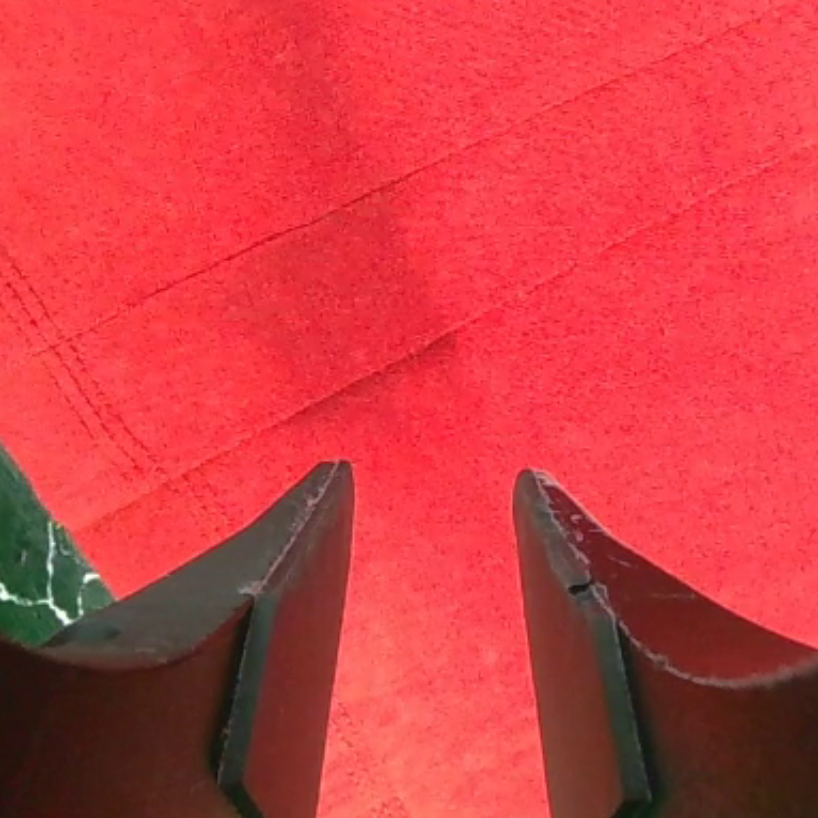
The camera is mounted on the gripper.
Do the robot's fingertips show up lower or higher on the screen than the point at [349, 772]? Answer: higher
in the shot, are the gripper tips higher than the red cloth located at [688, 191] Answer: no
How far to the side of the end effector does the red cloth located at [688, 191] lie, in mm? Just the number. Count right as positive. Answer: 50
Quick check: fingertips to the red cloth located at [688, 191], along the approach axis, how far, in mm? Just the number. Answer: 54
